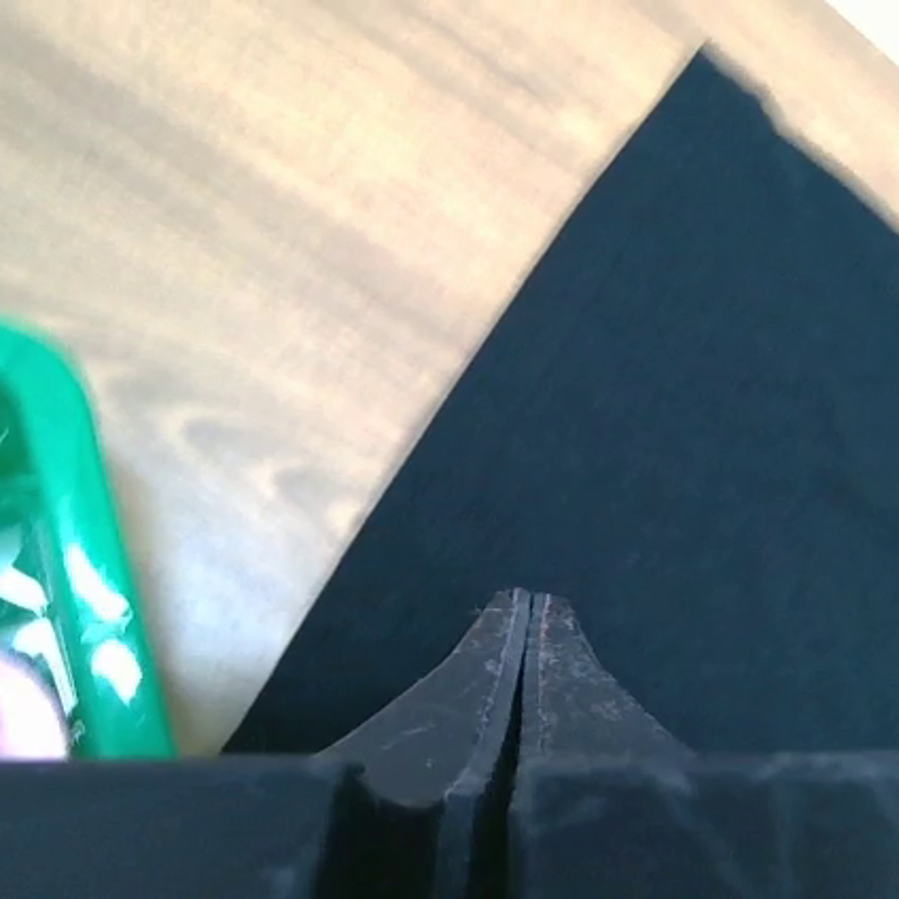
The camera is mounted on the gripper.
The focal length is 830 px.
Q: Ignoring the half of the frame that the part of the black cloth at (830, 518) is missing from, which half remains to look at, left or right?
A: Right
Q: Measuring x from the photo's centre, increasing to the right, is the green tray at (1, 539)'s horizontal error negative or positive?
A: Negative
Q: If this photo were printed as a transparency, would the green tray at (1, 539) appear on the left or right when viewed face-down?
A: Right
